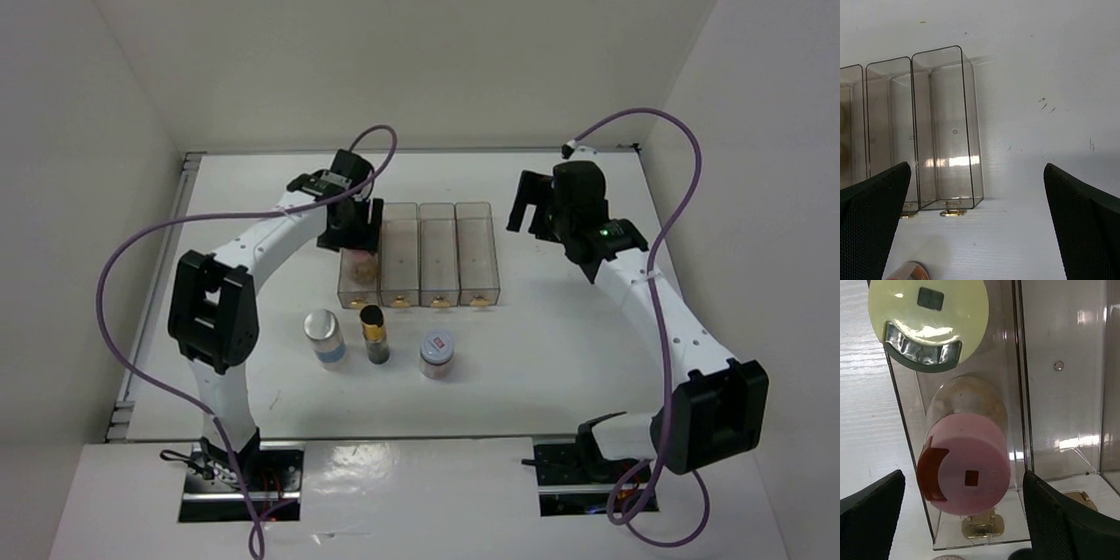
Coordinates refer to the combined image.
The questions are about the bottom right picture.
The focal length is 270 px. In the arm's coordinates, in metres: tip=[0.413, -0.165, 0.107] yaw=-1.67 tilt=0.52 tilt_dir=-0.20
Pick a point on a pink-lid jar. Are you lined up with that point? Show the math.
Pink-lid jar: at (966, 473)
Going straight down, the gripper lands at: (962, 473)
Offset right in the picture ≈ 0.002 m
Offset up in the picture ≈ 0.009 m
Picture right, in the arm's axes = (cos(yaw), sin(yaw)) = (cos(-1.67), sin(-1.67)) = (-0.099, -0.995)
Picture up, in the arm's axes = (-sin(yaw), cos(yaw)) = (0.995, -0.099)
Move = offset right · picture right + offset up · picture up = 0.002 · (-0.099, -0.995) + 0.009 · (0.995, -0.099) = (0.009, -0.003) m
New position = tip + move = (0.413, -0.165) + (0.009, -0.003) = (0.422, -0.168) m
Distance to move = √(0.009² + (-0.003)²) = 0.009 m
Lined up (within 0.02 m)? 0.009 < 0.02, so yes
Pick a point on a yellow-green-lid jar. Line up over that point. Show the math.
Yellow-green-lid jar: at (928, 321)
Going straight down, the gripper lands at: (962, 473)
Offset right in the picture ≈ -0.013 m
Offset up in the picture ≈ 0.077 m
Picture right, in the arm's axes = (cos(yaw), sin(yaw)) = (cos(-1.67), sin(-1.67)) = (-0.099, -0.995)
Picture up, in the arm's axes = (-sin(yaw), cos(yaw)) = (0.995, -0.099)
Move = offset right · picture right + offset up · picture up = -0.013 · (-0.099, -0.995) + 0.077 · (0.995, -0.099) = (0.078, 0.005) m
New position = tip + move = (0.413, -0.165) + (0.078, 0.005) = (0.491, -0.160) m
Distance to move = √(0.078² + 0.005²) = 0.078 m
Already lined up (within 0.02 m)? 0.078 ≥ 0.02, so no
